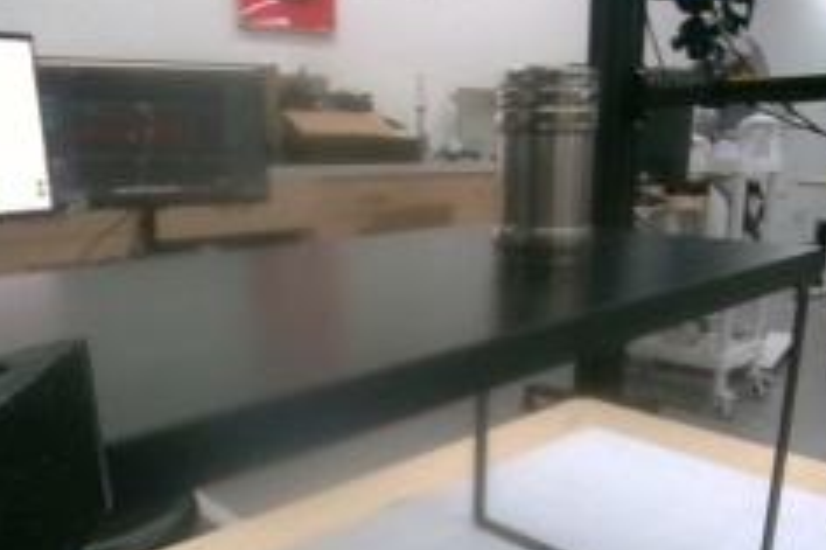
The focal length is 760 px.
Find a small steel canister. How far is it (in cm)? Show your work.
Pixel: (547, 92)
Opposite edges: (543, 260), (548, 68)
Size in the image = √((548 − 543)² + (260 − 68)²) = 192 px
Actual size ≈ 7.5 cm
Depth = focal length × actual size / size in the image = 760 × 7.5 / 192 = 29.7 cm
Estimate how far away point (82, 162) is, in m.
1.64
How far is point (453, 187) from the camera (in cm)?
328.8
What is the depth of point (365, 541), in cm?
52.3
